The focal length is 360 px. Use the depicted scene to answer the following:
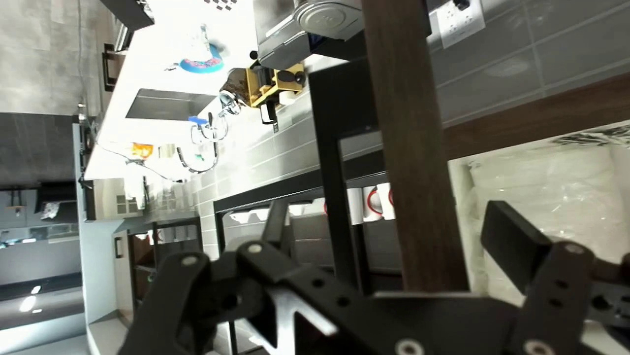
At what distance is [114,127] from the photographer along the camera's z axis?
232.1 cm

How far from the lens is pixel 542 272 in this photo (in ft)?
0.320

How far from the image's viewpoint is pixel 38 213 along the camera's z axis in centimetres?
614.7

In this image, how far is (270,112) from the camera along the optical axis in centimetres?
159.1

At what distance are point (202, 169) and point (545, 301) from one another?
2.242 meters

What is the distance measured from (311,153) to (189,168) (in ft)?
3.154

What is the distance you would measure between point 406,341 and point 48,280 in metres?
7.441

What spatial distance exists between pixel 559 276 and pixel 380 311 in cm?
5.4

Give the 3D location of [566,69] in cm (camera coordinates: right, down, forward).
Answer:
(52.3, -23.0, 75.8)

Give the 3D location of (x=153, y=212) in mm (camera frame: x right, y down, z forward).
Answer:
(-1786, 365, 3938)

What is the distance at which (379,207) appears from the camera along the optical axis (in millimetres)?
1100

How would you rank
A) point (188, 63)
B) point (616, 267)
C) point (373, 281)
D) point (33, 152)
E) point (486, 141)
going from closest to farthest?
point (616, 267), point (486, 141), point (373, 281), point (188, 63), point (33, 152)

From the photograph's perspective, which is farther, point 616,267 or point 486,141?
point 486,141

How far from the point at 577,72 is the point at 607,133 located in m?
0.340

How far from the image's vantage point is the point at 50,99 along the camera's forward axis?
371.1cm

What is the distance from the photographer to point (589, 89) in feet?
1.530

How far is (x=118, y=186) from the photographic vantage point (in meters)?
4.119

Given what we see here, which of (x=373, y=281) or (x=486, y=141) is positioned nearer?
(x=486, y=141)

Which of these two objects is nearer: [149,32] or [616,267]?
[616,267]

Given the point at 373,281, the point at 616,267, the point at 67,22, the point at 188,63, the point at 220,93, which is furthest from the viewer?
the point at 67,22

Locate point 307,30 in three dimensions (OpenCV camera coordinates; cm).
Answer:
(-2.2, -31.8, 77.5)

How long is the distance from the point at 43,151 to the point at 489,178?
6223 millimetres

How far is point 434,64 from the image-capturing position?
101.4 cm
